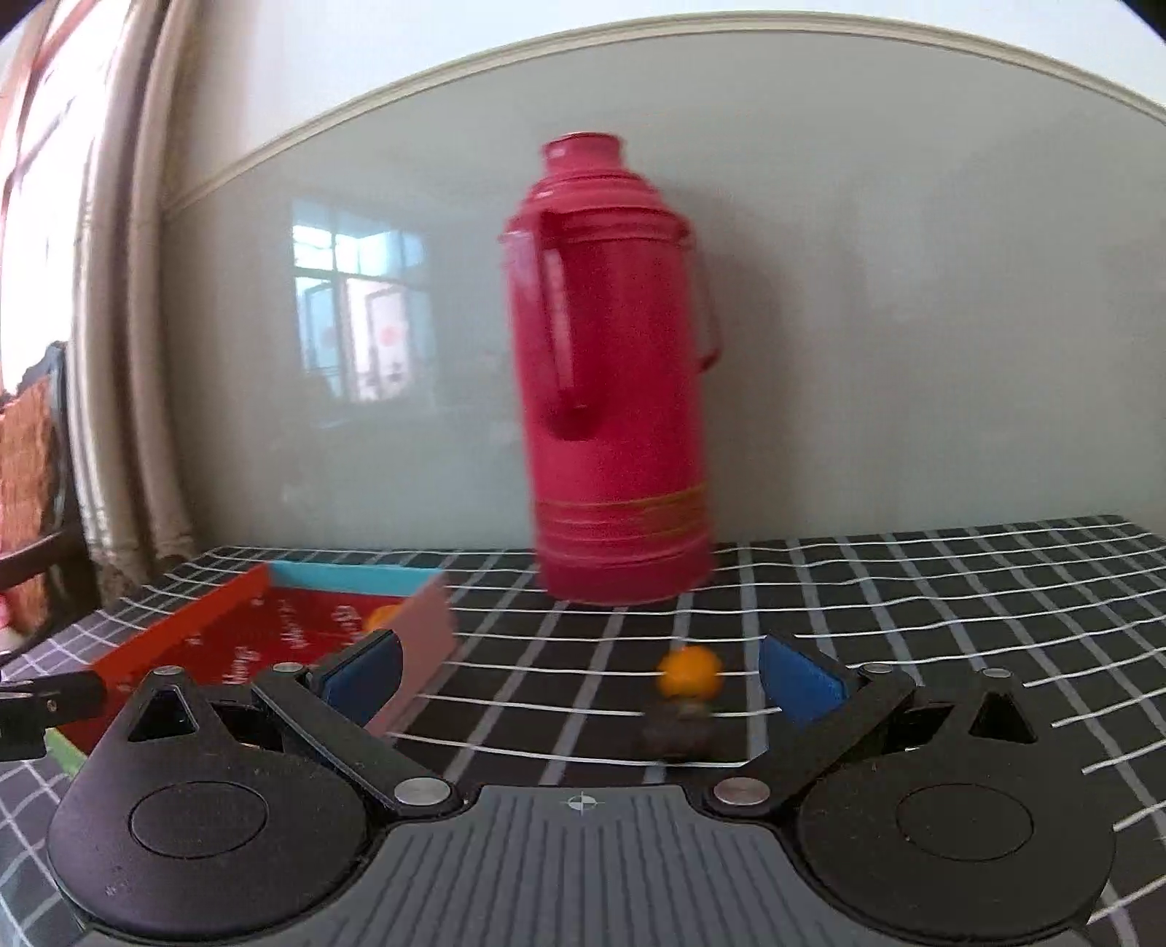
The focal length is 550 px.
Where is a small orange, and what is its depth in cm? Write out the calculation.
Location: (690, 672)
Edges: (659, 673), (719, 673)
Apparent span = 719 - 659 = 60 px
Physical span: about 3.1 cm
Distance = focal length * physical span / apparent span = 550 * 3.1 / 60 = 28.4 cm
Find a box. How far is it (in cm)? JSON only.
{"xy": [310, 613], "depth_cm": 38.4}
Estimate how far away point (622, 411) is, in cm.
37.3
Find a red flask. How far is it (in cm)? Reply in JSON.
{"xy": [597, 267], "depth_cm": 34.4}
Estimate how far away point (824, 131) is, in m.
0.405
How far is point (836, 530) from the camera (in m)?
0.496
